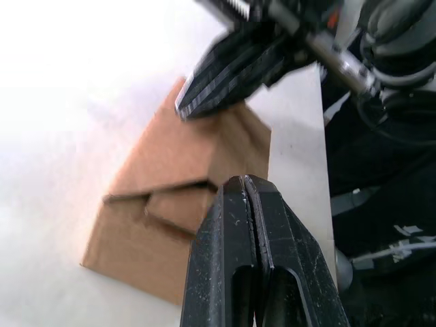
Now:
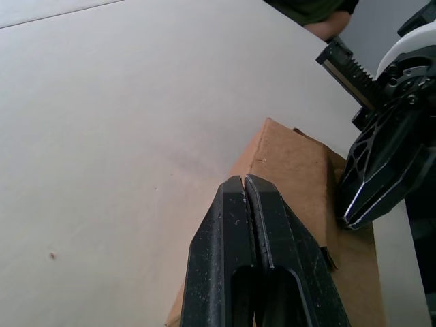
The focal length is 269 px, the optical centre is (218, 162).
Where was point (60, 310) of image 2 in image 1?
out of view
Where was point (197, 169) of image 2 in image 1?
[121, 134]
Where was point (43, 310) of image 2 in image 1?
out of view
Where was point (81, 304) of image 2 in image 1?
out of view
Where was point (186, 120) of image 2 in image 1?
[112, 88]
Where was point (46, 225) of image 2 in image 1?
out of view
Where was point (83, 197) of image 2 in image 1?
out of view
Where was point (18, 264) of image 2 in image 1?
out of view
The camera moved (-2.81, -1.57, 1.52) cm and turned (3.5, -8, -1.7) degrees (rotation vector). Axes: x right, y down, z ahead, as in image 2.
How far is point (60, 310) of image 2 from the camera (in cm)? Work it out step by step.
In image 1: out of view, so can't triangulate
Estimated depth: about 10.9 cm
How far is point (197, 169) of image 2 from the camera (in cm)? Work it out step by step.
In image 1: (121, 134)
Lens distortion: small
Without the rotation = (121, 134) rotated by (-3.5, 8, 1.7) degrees = (163, 149)
Disparity in x = 163 - 197 = -34 px
Pixels from centre = 163 - 218 = -55 px
Depth = (focal length * move right - pixels from centre * move ahead) / disparity = (269 * (-2.81) - (-55) * 1.52) / (-34) = (-755.89 - (-83.6)) / (-34) = -672.29 / (-34) = 19.8 cm
